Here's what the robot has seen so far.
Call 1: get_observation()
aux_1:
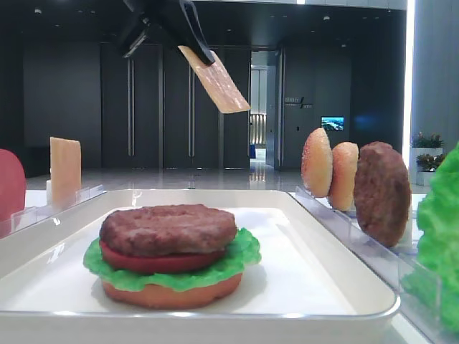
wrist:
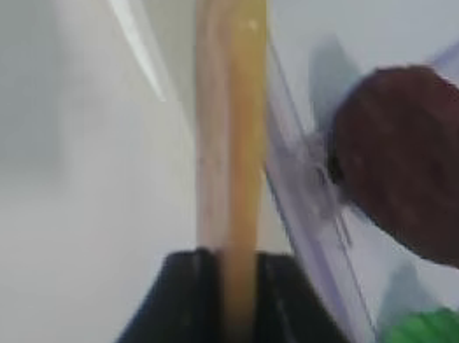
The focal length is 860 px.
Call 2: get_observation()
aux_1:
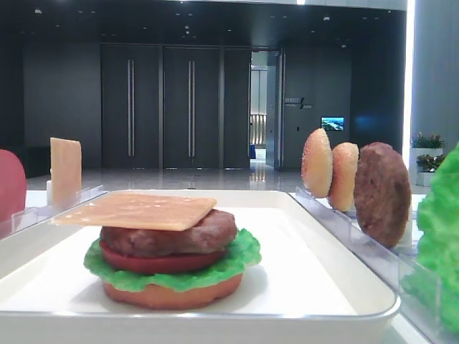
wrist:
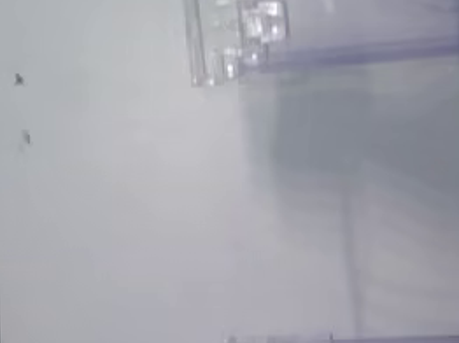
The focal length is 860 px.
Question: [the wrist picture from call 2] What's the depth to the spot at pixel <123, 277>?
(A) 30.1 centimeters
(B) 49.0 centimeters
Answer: (A)

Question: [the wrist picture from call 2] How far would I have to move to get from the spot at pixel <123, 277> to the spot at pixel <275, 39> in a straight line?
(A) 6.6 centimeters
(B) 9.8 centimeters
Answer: (B)

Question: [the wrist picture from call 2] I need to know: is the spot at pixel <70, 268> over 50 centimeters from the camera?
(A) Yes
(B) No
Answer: (B)

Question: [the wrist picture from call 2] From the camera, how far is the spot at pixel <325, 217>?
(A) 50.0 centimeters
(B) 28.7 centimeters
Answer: (B)

